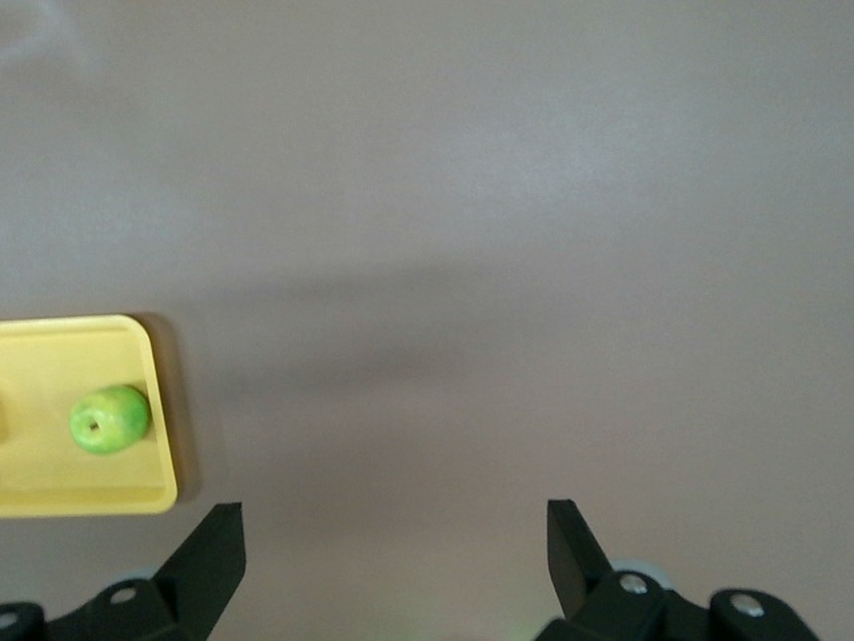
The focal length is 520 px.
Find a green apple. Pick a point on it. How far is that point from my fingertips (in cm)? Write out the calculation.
Where the fingertips would meet: pixel (396, 510), depth: about 16.4 cm
Green apple: pixel (111, 417), depth: about 61.0 cm
Forward = object depth - fingertip depth = 61.0 - 16.4 = 44.6 cm
Right of the fingertips: about -36.9 cm
Down from the fingertips: about 5.3 cm
Distance = sqrt(forward^2 + right^2 + down^2) = sqrt(44.6^2 + (-36.9)^2 + 5.3^2) = 58.1 cm
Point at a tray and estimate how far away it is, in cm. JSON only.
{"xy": [55, 359], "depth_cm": 66.8}
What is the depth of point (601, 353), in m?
0.610
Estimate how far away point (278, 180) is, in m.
0.597
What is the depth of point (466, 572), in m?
0.692
